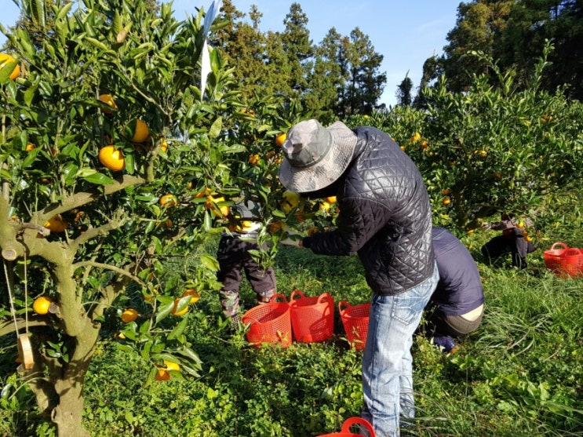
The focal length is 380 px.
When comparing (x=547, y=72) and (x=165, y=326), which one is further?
(x=547, y=72)

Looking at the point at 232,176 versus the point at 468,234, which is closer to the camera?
the point at 232,176

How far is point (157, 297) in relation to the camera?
126 cm

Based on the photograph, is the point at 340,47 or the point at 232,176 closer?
the point at 232,176

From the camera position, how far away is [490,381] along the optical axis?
220 centimetres

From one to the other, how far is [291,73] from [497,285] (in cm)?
1733

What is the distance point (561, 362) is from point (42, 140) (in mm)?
2842

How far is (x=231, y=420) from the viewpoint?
215 cm

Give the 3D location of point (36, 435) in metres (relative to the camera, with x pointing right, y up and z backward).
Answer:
(-1.40, -1.19, -2.11)

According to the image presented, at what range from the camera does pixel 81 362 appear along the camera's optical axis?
5.66 ft

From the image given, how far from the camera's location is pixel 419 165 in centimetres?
321

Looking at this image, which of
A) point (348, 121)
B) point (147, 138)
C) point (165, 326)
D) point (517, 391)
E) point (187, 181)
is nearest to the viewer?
point (147, 138)

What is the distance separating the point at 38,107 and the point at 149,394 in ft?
5.84

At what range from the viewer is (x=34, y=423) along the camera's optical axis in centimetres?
219

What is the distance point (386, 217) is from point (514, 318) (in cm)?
194

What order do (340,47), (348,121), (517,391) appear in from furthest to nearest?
(340,47), (348,121), (517,391)

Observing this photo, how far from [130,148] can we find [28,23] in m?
0.72

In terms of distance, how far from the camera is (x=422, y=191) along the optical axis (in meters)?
1.60

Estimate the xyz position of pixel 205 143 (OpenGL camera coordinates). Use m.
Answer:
(-0.28, 0.25, -1.25)

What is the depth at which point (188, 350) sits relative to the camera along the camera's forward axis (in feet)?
4.22

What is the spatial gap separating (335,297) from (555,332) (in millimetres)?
1710

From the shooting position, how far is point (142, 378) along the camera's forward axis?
253 centimetres

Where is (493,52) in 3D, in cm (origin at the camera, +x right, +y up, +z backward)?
(990, 813, -1881)
